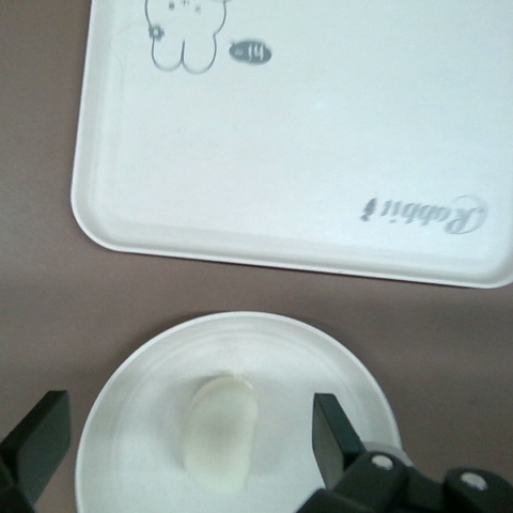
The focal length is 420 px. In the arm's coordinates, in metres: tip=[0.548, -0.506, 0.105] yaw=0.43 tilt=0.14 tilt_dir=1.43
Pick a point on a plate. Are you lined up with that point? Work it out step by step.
Plate: pixel (129, 467)
Spot straight below the gripper: (189, 365)
Gap right in the image: about -0.038 m
Gap up in the image: about -0.064 m
Image right, in the arm's axes = (cos(yaw), sin(yaw)) = (cos(0.43), sin(0.43)) = (0.909, 0.417)
Image up, in the arm's axes = (-sin(yaw), cos(yaw)) = (-0.417, 0.909)
Move = gap right * image right + gap up * image up = -0.038 * (0.909, 0.417) + (-0.064) * (-0.417, 0.909) = (-0.008, -0.074) m
Target = tip + move = (0.548, -0.506) + (-0.008, -0.074) = (0.540, -0.580) m
Distance to move = sqrt((-0.008)^2 + (-0.074)^2) = 0.074 m
Lined up (within 0.02 m)? 0.074 >= 0.02, so no
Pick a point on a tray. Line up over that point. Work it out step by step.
Tray: pixel (364, 138)
Spot straight below the gripper: (189, 365)
Gap right in the image: about 0.117 m
Gap up in the image: about 0.144 m
Image right, in the arm's axes = (cos(yaw), sin(yaw)) = (cos(0.43), sin(0.43)) = (0.909, 0.417)
Image up, in the arm's axes = (-sin(yaw), cos(yaw)) = (-0.417, 0.909)
Move = gap right * image right + gap up * image up = 0.117 * (0.909, 0.417) + 0.144 * (-0.417, 0.909) = (0.046, 0.180) m
Target = tip + move = (0.548, -0.506) + (0.046, 0.180) = (0.594, -0.326) m
Distance to move = sqrt(0.046^2 + 0.180^2) = 0.186 m
Lined up before the move (within 0.02 m)? 0.186 >= 0.02, so no
